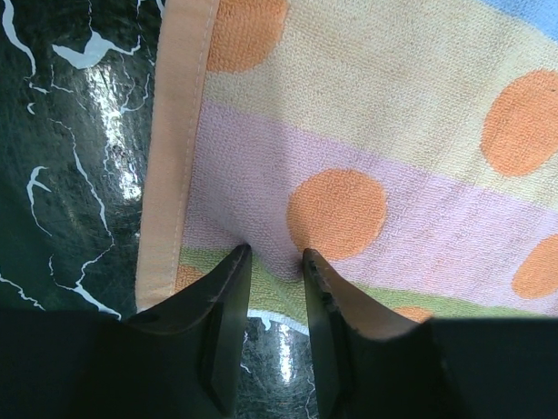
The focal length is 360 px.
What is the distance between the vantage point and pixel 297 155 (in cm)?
13.3

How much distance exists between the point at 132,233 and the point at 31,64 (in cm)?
6.4

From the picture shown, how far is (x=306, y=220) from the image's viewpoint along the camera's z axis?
147 mm

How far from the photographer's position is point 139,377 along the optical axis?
4.1cm

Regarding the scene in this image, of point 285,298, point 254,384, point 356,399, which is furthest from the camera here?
point 254,384

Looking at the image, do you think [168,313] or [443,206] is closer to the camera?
[168,313]

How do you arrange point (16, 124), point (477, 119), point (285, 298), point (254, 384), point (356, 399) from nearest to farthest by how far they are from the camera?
1. point (356, 399)
2. point (16, 124)
3. point (477, 119)
4. point (285, 298)
5. point (254, 384)

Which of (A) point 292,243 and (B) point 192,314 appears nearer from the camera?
(B) point 192,314

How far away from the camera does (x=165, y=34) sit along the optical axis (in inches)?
4.22

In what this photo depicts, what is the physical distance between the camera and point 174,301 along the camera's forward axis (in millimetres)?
88

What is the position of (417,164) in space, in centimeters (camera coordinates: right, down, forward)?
(5.7, -1.8, 14.6)

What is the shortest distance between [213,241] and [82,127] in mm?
62

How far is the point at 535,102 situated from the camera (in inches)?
5.59

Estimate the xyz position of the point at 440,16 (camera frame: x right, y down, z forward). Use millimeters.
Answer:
(55, -66, 120)

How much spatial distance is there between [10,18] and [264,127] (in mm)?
79

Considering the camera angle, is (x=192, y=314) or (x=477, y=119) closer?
(x=192, y=314)

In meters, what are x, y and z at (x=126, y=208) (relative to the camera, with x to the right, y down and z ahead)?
(-0.057, 0.000, 0.133)

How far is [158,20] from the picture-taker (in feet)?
0.350

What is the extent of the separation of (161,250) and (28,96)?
6.7 cm

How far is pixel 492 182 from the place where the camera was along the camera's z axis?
157 millimetres

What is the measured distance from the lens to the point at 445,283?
183 millimetres

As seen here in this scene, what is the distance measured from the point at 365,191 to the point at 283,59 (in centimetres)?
6.2

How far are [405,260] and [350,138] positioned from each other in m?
0.071
